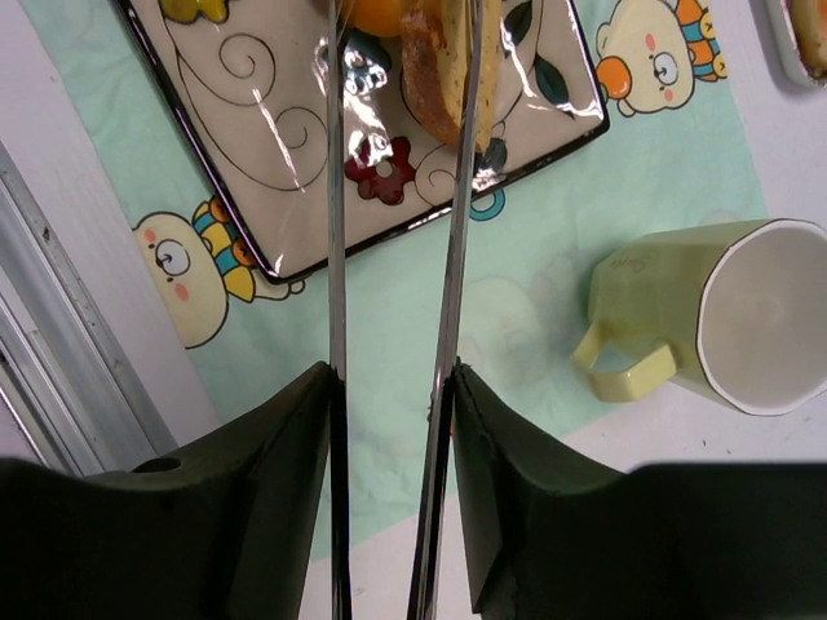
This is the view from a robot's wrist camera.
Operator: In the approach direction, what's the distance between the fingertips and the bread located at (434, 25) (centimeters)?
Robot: It's 14.9cm.
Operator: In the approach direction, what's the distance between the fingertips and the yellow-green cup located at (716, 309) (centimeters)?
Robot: It's 5.6cm.
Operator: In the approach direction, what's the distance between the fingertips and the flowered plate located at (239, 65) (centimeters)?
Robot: It's 17.6cm.
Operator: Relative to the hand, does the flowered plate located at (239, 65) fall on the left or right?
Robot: Pretty sure it's left.
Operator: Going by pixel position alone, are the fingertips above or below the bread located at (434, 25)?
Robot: In the picture, the fingertips are below the bread located at (434, 25).
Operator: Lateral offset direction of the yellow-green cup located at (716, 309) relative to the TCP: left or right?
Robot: Going by the photo, right.
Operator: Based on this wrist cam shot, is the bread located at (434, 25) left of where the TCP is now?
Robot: No.
